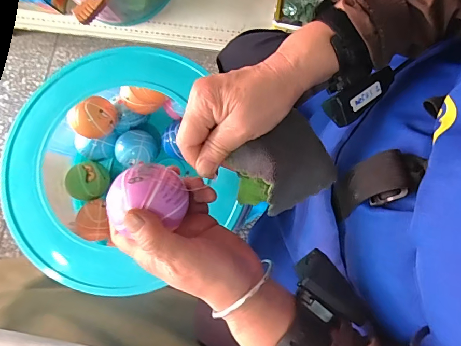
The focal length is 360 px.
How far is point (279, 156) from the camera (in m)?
0.284
